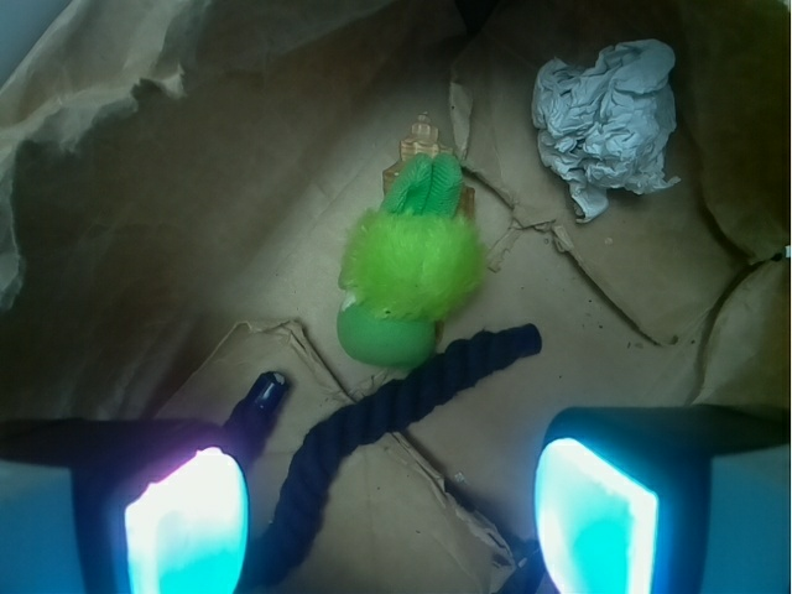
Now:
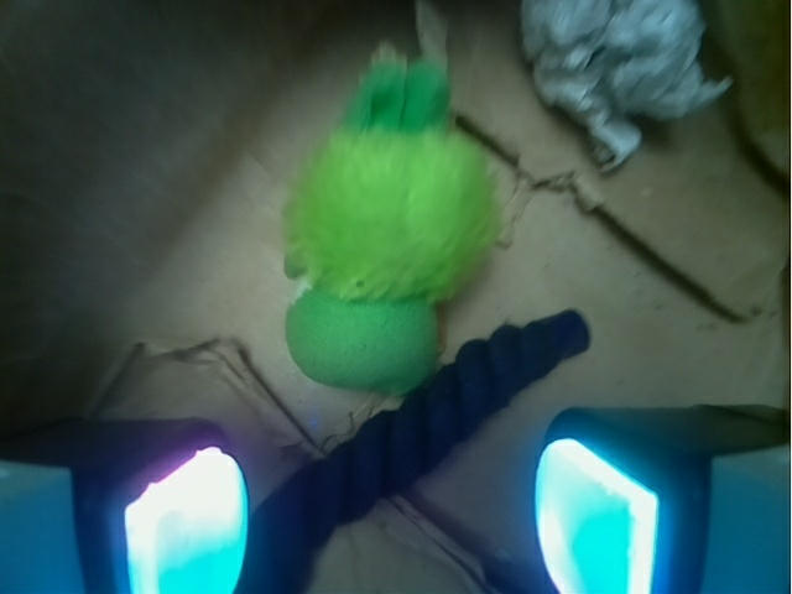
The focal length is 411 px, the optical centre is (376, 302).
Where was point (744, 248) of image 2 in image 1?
[678, 291]
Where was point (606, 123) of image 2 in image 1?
[582, 191]
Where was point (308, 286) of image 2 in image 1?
[355, 302]
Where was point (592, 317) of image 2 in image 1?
[548, 329]
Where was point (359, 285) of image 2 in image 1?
[387, 312]
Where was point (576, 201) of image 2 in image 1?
[553, 242]
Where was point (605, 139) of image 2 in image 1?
[580, 202]
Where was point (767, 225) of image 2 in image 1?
[703, 275]
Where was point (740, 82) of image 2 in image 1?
[703, 166]
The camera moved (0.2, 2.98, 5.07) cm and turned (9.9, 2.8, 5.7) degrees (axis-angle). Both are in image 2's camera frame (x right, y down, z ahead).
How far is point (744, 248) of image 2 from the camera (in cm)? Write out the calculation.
In image 1: (678, 291)
Lens distortion: too large to triangulate
Estimated depth ≈ 12.2 cm
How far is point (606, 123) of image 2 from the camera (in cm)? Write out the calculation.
In image 1: (582, 191)
Lens distortion: too large to triangulate
Estimated depth ≈ 11.6 cm
